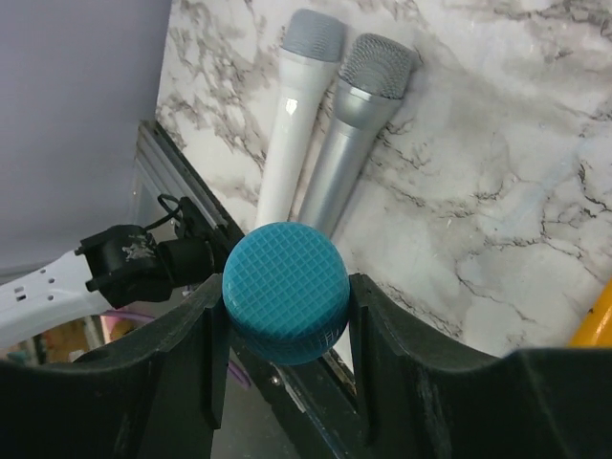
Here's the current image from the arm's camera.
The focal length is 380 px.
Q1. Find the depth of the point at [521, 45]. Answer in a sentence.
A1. In this image, the depth of the point at [521, 45] is roughly 209 millimetres.

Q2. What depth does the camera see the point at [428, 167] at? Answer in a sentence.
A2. The point at [428, 167] is at a depth of 262 millimetres.

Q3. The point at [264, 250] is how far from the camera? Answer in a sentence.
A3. The depth of the point at [264, 250] is 114 millimetres.

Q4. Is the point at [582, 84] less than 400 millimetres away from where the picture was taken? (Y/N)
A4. Y.

